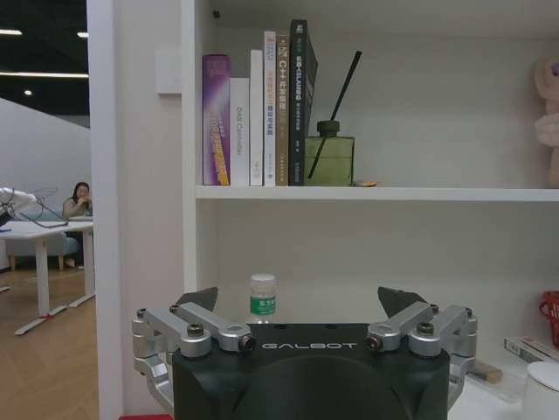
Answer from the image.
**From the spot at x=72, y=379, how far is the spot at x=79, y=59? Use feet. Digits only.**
16.8

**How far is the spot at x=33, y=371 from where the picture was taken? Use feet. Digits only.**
6.5

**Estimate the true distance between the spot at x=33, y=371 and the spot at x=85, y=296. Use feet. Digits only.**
4.3

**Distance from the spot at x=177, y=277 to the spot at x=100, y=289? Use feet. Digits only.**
0.5

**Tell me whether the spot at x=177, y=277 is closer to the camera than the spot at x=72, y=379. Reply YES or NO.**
YES

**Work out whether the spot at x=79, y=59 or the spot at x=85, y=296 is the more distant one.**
spot at x=79, y=59

